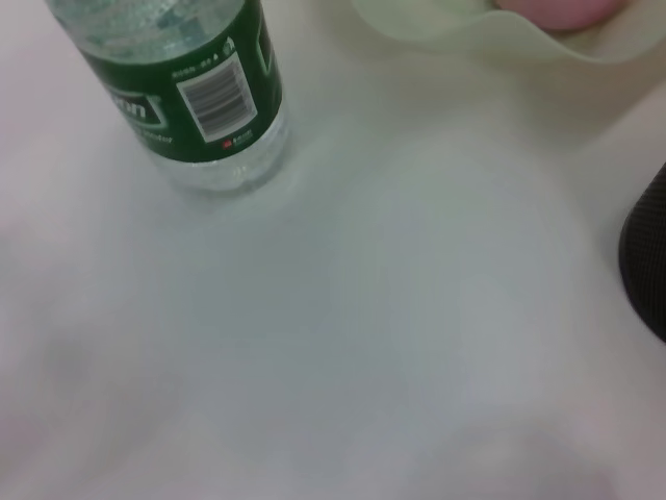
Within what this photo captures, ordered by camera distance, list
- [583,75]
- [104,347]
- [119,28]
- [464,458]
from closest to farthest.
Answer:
[119,28]
[464,458]
[104,347]
[583,75]

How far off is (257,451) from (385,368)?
0.052m

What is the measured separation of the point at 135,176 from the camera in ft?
0.862

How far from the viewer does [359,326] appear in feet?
0.749

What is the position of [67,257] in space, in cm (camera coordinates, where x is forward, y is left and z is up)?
(24.9, 10.7, -0.3)

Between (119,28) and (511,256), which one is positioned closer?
(119,28)

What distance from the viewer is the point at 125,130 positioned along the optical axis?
273mm

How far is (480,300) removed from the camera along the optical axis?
0.229 metres

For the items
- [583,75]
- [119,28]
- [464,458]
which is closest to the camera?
[119,28]

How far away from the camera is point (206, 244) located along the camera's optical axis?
0.810 feet

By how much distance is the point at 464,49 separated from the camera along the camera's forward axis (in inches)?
10.85

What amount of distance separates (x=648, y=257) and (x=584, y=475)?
73 mm

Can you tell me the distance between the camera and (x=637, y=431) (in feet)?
0.677

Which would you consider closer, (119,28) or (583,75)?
(119,28)

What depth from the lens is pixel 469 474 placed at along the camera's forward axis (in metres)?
0.205

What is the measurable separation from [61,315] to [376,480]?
0.430 feet

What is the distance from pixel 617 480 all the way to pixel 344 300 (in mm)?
106

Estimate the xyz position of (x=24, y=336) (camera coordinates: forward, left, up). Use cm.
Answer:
(23.7, 11.8, -3.2)

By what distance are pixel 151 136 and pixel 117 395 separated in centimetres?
9.2

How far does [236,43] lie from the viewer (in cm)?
19.0

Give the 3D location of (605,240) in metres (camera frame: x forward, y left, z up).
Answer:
(0.234, -0.098, 0.004)

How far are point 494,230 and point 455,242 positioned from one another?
0.62 inches
